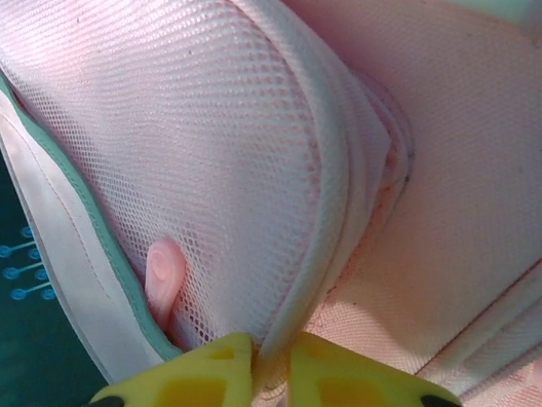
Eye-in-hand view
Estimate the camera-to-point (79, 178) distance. About 139 mm.
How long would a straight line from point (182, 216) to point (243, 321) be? About 30 mm.
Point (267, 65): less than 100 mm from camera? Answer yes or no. Yes.
